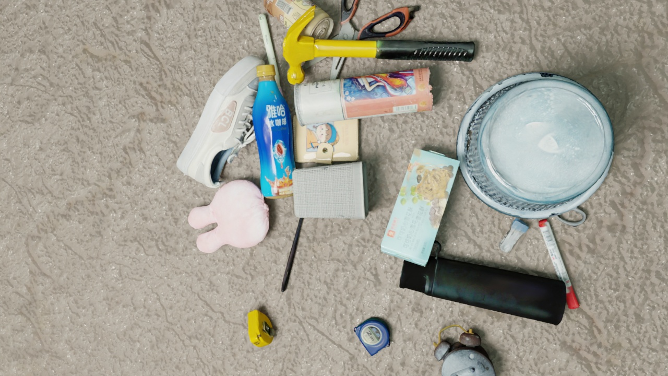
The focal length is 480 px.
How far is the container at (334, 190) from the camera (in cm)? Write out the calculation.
Edges: (293, 190), (367, 190)
Physical span across the view ≈ 12.2 cm
Span in pixels = 367 − 293 = 74 px
Depth = focal length × physical span / span in pixels = 480 × 12.2 / 74 = 79.1 cm
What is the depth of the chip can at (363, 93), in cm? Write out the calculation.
Edges: (294, 106), (431, 88)
Physical span across the view ≈ 22.2 cm
Span in pixels = √((431 − 294)² + (106 − 88)²) = 138 px
Depth = focal length × physical span / span in pixels = 480 × 22.2 / 138 = 77.2 cm
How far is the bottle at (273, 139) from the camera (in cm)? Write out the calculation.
Edges: (265, 64), (281, 198)
Physical span across the view ≈ 22.5 cm
Span in pixels = √((281 − 265)² + (198 − 64)²) = 135 px
Depth = focal length × physical span / span in pixels = 480 × 22.5 / 135 = 80.0 cm
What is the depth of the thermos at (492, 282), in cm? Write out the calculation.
Edges: (405, 260), (566, 305)
Physical span across the view ≈ 26.2 cm
Span in pixels = √((566 − 405)² + (305 − 260)²) = 167 px
Depth = focal length × physical span / span in pixels = 480 × 26.2 / 167 = 75.3 cm
